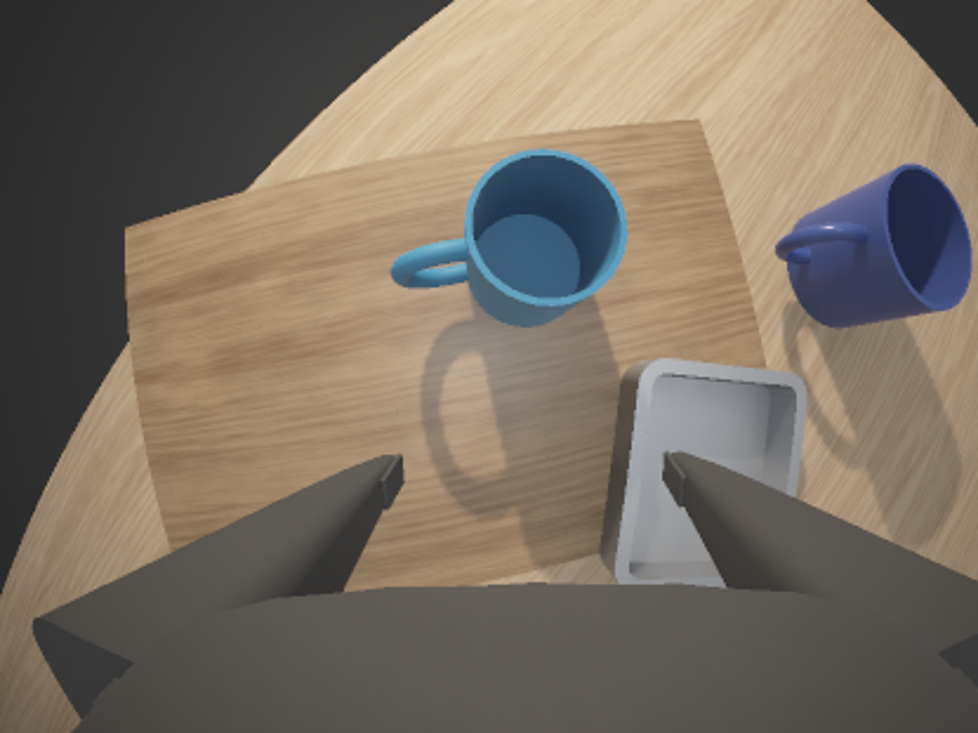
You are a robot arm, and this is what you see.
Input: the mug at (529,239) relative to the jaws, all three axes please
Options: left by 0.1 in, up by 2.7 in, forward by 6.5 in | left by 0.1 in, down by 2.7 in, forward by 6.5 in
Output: left by 0.1 in, up by 2.7 in, forward by 6.5 in
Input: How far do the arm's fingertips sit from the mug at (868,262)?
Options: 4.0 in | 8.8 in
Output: 8.8 in
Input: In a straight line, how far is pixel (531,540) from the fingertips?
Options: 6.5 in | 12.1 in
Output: 6.5 in
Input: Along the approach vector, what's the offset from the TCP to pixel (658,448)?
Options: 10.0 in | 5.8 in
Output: 5.8 in
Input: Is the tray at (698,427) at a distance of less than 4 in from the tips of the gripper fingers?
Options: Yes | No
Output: No
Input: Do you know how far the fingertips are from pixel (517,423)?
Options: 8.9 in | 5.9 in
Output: 5.9 in
